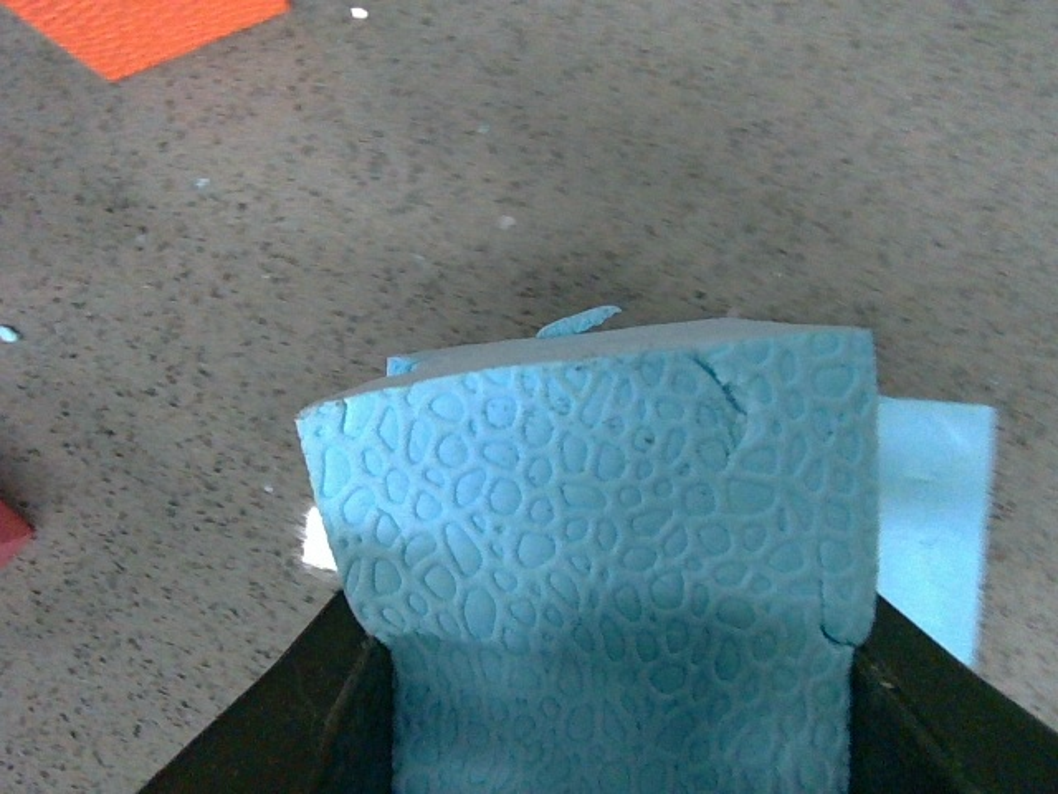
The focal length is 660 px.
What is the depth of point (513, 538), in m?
0.069
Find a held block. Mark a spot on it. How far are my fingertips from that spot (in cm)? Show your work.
Where the fingertips would meet: at (594, 526), depth ≈ 10.2 cm
Held block: at (612, 564), depth ≈ 6.9 cm
Ahead = object depth - fingertip depth = 6.9 - 10.2 = -3.3 cm
Right of the fingertips ≈ -0.1 cm
Down from the fingertips ≈ -0.2 cm
Total distance = sqrt(ahead^2 + right^2 + down^2) = sqrt((-3.3)^2 + (-0.1)^2 + (-0.2)^2) = 3.3 cm
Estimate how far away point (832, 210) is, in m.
0.204
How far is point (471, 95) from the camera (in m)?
0.199
